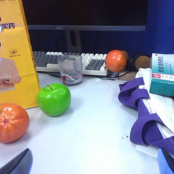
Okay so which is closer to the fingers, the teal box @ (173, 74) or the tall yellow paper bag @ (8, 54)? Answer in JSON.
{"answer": "teal box"}
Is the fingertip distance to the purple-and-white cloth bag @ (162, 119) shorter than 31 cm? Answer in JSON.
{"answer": true}
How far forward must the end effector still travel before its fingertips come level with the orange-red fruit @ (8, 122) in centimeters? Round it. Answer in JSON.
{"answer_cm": 16}
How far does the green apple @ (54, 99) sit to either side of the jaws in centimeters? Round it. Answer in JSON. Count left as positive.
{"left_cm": 12}
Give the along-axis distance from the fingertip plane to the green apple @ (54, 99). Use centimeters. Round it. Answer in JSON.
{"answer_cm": 24}
